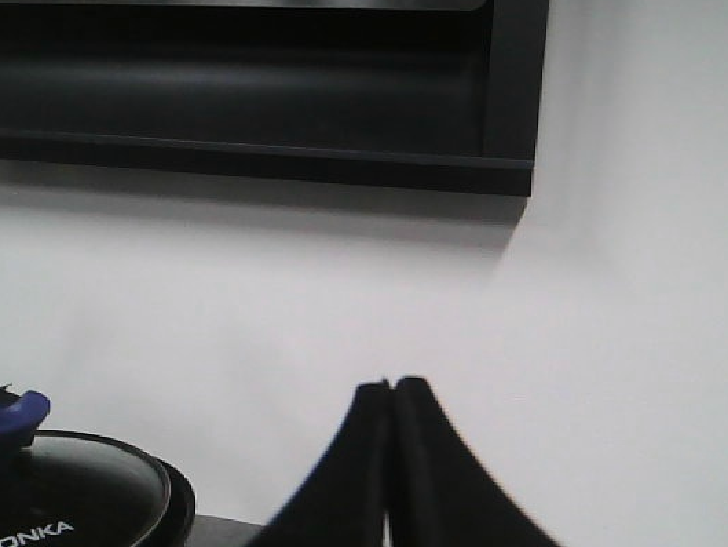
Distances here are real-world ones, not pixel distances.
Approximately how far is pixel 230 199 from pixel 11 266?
22.1 cm

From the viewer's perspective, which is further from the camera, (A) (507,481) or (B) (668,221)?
(A) (507,481)

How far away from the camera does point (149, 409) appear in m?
0.614

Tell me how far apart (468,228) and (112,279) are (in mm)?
313

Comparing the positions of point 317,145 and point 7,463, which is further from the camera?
point 317,145

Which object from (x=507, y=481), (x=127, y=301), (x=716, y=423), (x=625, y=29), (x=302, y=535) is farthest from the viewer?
(x=127, y=301)

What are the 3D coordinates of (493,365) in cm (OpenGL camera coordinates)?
(10.1, -7.2, -53.1)

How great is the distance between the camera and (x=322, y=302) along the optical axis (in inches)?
21.89

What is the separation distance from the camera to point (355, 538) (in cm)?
7.0

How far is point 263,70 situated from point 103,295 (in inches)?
9.84

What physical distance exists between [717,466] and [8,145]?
594mm

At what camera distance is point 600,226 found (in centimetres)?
49.3

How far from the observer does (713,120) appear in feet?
1.518

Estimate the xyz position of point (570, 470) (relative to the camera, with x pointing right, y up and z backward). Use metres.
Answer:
(0.161, -0.153, -0.531)

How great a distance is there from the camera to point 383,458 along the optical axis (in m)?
0.087

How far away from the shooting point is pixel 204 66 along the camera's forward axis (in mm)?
515

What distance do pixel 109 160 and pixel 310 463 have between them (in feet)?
0.964

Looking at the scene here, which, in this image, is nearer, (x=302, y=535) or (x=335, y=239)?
(x=302, y=535)

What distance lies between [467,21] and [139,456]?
342 millimetres

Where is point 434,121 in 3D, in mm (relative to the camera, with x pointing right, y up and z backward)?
(49, 106, -470)

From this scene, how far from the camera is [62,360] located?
62.6 cm

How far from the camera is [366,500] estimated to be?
7.7cm

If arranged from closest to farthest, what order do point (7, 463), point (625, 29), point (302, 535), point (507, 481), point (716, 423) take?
point (302, 535)
point (7, 463)
point (625, 29)
point (716, 423)
point (507, 481)
